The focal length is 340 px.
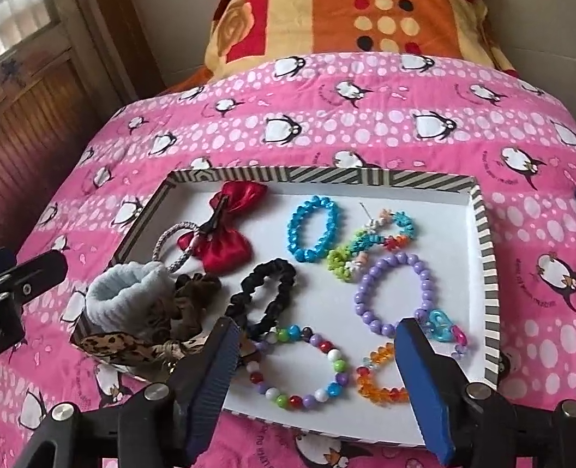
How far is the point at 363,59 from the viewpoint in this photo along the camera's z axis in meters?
0.45

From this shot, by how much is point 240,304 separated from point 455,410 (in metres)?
0.22

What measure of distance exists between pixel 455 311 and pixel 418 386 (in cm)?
16.9

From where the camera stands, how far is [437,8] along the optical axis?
0.45 metres

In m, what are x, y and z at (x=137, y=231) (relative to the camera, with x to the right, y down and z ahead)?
(-0.160, -0.004, 0.333)

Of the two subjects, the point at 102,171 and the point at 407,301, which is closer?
the point at 407,301

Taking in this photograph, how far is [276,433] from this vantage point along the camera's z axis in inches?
7.94

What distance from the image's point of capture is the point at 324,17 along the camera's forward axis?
50.1 centimetres

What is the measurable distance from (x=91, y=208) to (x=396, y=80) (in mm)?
476

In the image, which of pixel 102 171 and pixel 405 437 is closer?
pixel 405 437

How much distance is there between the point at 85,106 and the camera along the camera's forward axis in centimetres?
67.8

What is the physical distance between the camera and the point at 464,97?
38.1 centimetres

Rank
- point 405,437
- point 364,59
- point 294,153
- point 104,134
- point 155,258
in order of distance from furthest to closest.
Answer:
1. point 104,134
2. point 364,59
3. point 294,153
4. point 155,258
5. point 405,437

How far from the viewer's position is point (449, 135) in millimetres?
350

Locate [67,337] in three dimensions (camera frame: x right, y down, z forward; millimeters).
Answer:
(-239, 109, 294)

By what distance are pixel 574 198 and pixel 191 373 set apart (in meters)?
0.39

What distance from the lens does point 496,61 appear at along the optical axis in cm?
45.5

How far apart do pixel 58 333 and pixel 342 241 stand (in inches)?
12.78

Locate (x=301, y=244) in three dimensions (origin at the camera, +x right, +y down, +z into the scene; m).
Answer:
(0.013, 0.010, 0.306)

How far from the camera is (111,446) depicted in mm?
64

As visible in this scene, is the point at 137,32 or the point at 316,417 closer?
the point at 316,417

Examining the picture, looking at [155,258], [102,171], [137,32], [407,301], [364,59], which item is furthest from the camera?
[137,32]

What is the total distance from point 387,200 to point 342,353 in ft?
0.52
